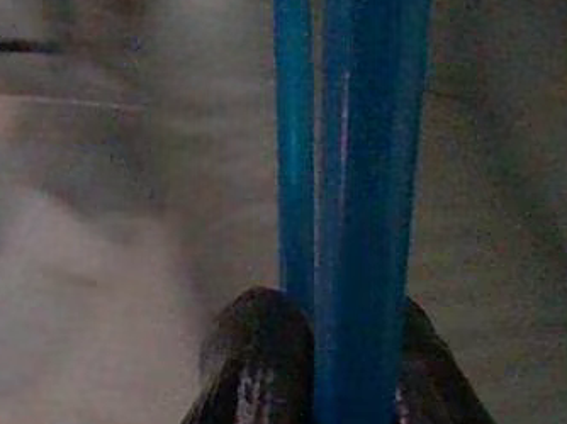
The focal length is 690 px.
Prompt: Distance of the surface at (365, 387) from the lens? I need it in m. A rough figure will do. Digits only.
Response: 0.06

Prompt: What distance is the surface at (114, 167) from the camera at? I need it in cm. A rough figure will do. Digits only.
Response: 94

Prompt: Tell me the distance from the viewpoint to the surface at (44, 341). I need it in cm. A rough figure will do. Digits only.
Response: 78

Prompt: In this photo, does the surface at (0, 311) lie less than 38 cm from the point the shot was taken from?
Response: No

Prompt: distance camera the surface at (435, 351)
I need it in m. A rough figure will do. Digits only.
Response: 0.07

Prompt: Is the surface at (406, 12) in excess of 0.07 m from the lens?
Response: No

